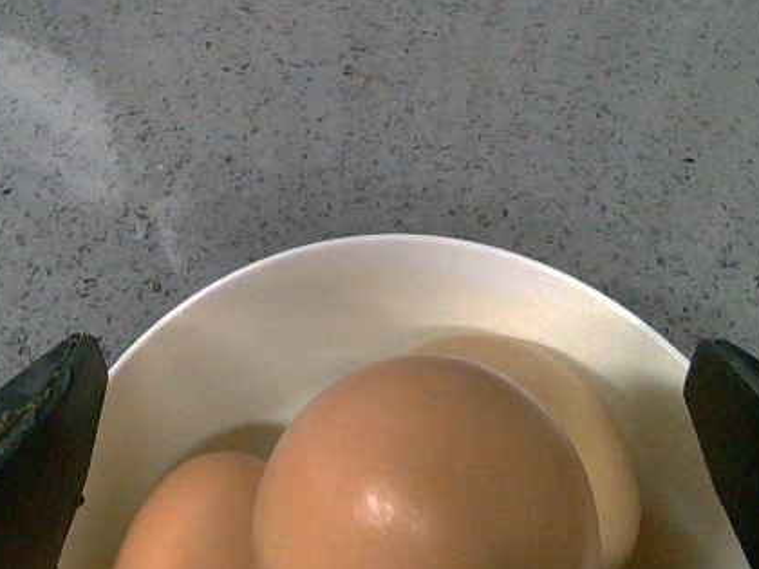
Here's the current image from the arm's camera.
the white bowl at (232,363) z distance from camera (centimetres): 13.7
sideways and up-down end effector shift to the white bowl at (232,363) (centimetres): left: 2.5, down: 2.6
